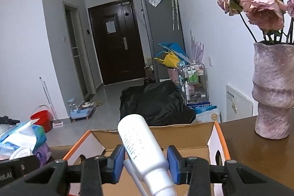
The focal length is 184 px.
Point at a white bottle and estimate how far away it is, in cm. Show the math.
Pixel: (141, 145)
Endpoints: (133, 166), (162, 151)
Apparent size = sqrt((162 - 133)^2 + (166 - 151)^2) = 33 px
True size ≈ 2.3 cm
Distance = focal length * true size / apparent size = 184 * 2.3 / 33 = 12.8 cm
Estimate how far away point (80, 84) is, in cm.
348.3
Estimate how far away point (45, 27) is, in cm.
220.8
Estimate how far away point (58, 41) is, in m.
2.603
